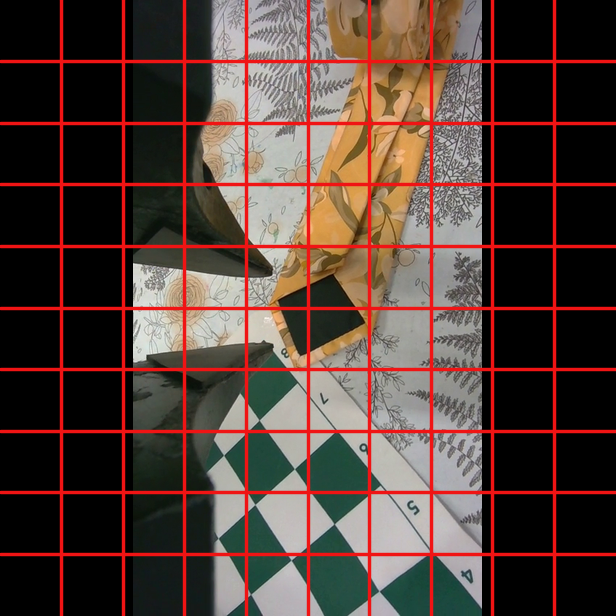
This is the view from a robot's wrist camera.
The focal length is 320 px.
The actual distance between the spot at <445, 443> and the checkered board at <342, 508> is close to 7 centimetres.
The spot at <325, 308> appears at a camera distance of 20 centimetres.
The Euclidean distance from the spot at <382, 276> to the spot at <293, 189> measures 9 centimetres.
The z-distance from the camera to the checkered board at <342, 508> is 18 centimetres.
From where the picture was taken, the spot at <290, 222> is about 22 centimetres away.
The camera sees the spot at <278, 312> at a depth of 21 centimetres.
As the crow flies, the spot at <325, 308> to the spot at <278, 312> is 3 centimetres.
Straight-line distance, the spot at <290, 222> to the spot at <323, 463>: 16 centimetres.
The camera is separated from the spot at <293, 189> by 22 centimetres.
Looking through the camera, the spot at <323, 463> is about 19 centimetres away.
